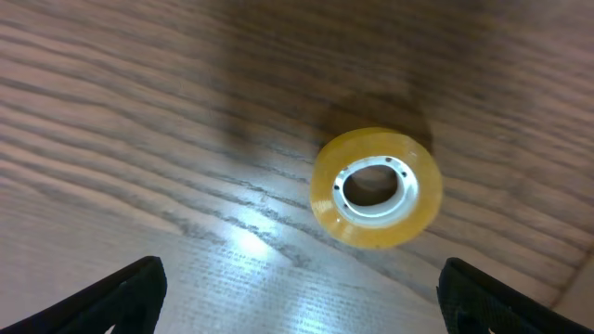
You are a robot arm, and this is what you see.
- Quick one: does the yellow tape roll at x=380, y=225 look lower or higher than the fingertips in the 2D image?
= higher
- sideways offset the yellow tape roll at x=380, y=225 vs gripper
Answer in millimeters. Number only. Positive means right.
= 38
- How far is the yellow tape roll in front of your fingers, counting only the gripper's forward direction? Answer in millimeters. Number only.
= 40
